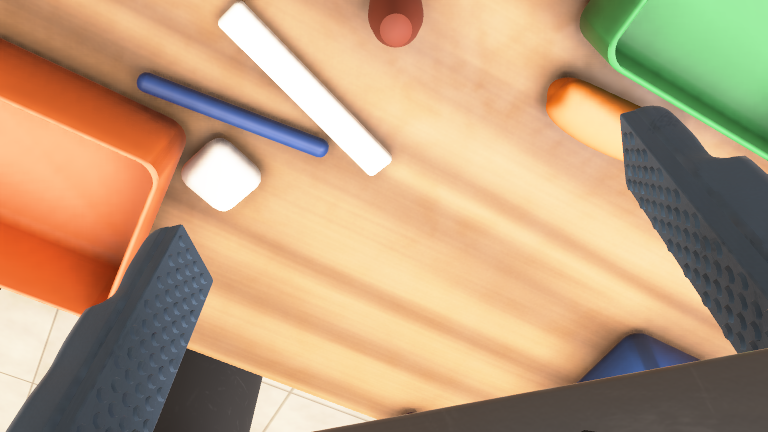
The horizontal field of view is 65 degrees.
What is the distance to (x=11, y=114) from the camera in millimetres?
344

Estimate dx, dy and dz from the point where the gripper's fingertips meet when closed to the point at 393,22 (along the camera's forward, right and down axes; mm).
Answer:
(105, 0, -80)

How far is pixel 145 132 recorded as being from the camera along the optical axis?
1.045 feet

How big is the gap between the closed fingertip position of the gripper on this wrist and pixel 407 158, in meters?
0.21

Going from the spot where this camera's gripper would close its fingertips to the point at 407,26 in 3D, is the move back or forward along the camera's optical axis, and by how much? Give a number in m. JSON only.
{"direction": "forward", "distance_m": 0.107}

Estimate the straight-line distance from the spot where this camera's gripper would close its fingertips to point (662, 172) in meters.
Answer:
0.06

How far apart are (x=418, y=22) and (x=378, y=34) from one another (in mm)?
19

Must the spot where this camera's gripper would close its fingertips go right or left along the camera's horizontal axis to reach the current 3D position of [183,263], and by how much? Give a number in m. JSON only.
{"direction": "left", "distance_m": 0.054}

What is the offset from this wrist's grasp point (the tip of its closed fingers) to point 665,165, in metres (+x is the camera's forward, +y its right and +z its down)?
(-0.037, 0.051, -0.007)

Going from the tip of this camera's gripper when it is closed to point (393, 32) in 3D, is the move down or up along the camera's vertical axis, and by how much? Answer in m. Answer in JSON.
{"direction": "up", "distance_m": 0.076}

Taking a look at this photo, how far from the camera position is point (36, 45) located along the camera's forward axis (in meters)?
0.33

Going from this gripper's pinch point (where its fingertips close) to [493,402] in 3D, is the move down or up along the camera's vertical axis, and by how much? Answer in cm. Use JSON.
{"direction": "down", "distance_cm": 2.4}

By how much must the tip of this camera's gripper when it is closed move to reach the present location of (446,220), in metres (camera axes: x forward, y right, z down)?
(0.227, 0.036, 0.006)

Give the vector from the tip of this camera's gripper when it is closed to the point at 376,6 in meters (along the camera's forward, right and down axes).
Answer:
(0.116, -0.007, -0.090)

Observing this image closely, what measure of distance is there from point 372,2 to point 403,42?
0.03 meters

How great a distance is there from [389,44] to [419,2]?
0.03m

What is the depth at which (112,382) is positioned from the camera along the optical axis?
11.7 centimetres

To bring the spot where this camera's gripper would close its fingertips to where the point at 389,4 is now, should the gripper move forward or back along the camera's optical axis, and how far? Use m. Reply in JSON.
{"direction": "forward", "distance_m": 0.110}

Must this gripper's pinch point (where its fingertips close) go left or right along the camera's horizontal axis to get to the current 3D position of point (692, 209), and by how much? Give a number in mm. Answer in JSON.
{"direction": "right", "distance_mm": 50}

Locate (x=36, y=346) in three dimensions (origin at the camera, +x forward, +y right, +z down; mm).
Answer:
(1510, -864, 324)
